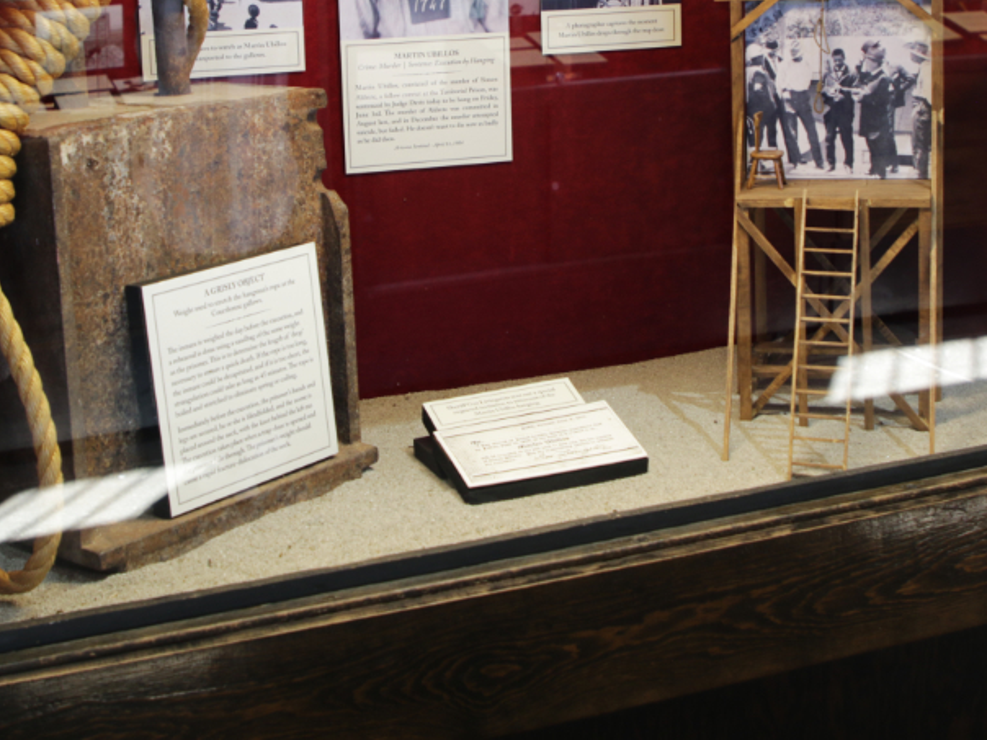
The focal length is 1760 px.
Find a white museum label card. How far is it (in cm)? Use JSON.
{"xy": [241, 374], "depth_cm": 193.8}
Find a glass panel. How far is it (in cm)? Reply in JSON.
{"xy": [523, 128], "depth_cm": 203.0}
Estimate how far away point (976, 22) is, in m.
2.14
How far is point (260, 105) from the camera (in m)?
1.94
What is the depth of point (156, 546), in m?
1.86
